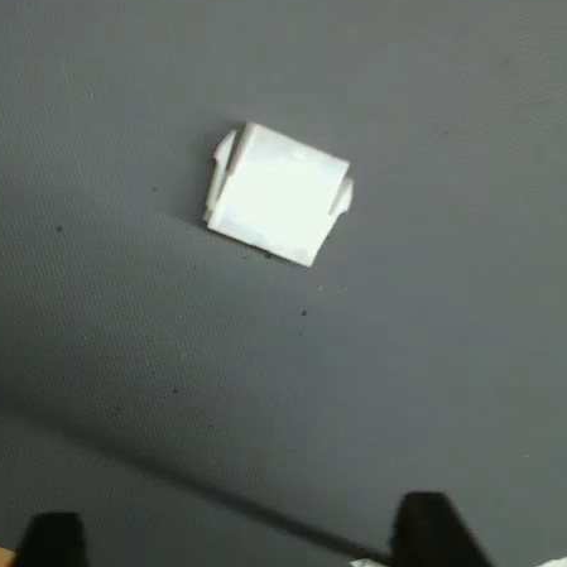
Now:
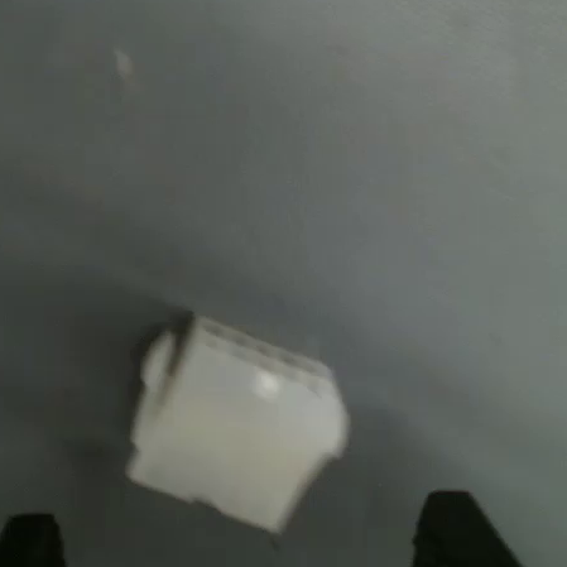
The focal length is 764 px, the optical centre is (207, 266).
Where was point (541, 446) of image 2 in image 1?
[483, 218]
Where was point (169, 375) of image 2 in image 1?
[232, 156]
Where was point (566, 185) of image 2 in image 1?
[479, 20]
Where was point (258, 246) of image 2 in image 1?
[286, 69]
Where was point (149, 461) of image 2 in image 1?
[220, 216]
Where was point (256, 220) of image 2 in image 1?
[285, 49]
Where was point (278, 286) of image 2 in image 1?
[300, 98]
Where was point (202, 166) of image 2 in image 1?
[249, 10]
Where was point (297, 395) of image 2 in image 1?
[320, 160]
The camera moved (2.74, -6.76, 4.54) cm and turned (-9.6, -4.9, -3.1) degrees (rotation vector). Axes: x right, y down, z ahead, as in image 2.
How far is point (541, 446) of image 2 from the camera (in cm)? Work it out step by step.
Same point in image 1: (483, 218)
Lens distortion: small
Corrected for the turn = (483, 218) rotated by (9.6, 4.9, 3.1) degrees = (573, 101)
Disparity in y = 101 − 446 = -345 px
Pixels from centre = 101 − 266 = -165 px
Depth = (focal length × move down − pixels from centre × move ahead) / disparity = (764 × (-6.76) − (-165) × 4.54) / (-345) = (-5164.64 − (-749.1)) / (-345) = -4415.54 / (-345) = 12.8 cm
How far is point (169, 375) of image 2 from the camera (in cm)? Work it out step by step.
Same point in image 1: (232, 156)
Lens distortion: small
Corrected for the turn = (232, 156) rotated by (9.6, 4.9, 3.1) degrees = (310, 23)
Disparity in y = 23 − 375 = -352 px
Pixels from centre = 23 − 266 = -243 px
Depth = (focal length × move down − pixels from centre × move ahead) / disparity = (764 × (-6.76) − (-243) × 4.54) / (-352) = (-5164.64 − (-1103.22)) / (-352) = -4061.42 / (-352) = 11.5 cm
